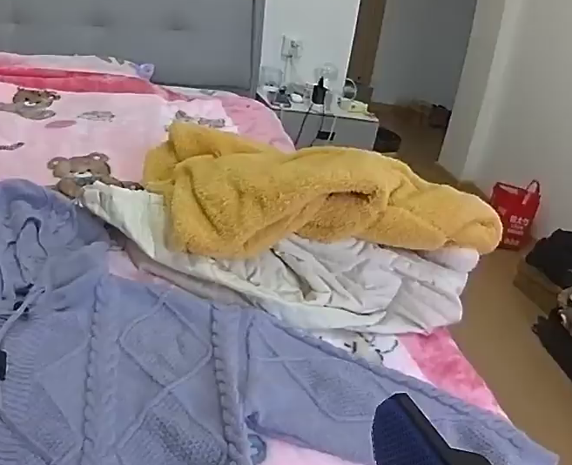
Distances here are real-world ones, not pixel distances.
Distance from the spot at [76, 222] to the spot at [62, 166]?
Answer:
Around 0.283 metres.
Give me the depth of the spot at [381, 273].
Answer:
0.783 metres from the camera.
Next: the spot at [522, 461] or the spot at [3, 106], which is closer to the camera?
Answer:
The spot at [522, 461], I think.
Any idea how far the spot at [494, 124] is from the spot at [47, 372]?
Answer:
My estimate is 2.726 metres.
Compute the depth of the spot at [494, 124] in camera coordinates.
Answer:
Roughly 2.734 metres.
What's the camera's distance to the spot at [76, 222]?
Answer:
Roughly 0.809 metres.
